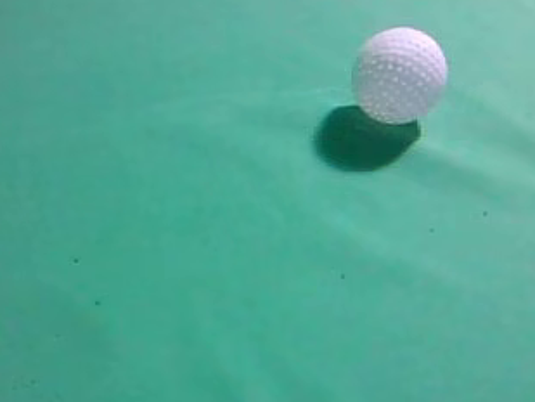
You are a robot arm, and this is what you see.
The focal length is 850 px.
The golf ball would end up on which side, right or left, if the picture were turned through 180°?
Left

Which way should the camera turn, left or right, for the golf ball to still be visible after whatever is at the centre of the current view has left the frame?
Right

